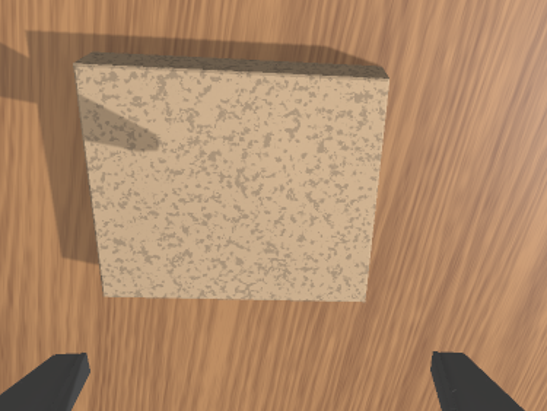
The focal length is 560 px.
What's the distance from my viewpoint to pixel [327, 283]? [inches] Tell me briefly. It's about 8.4 inches away.
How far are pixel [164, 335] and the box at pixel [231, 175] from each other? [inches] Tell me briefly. They're about 3.7 inches apart.
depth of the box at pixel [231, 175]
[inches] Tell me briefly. Depth: 7.7 inches.
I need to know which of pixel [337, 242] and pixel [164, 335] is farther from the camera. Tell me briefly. It would be pixel [164, 335].
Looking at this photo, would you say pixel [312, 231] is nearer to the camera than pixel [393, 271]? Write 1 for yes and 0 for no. 1
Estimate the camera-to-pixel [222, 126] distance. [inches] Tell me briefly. It's roughly 7.4 inches from the lens.
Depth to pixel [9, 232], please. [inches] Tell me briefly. Depth: 9.1 inches.
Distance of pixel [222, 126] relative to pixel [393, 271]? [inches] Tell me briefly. I'd say 3.9 inches.
